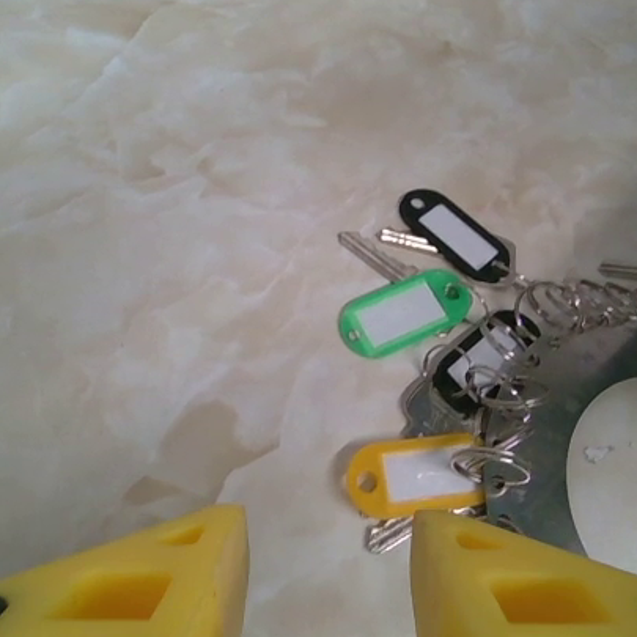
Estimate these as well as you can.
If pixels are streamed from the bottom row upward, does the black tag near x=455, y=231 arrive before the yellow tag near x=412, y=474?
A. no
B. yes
A.
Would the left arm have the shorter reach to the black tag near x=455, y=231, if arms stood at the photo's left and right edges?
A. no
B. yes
A.
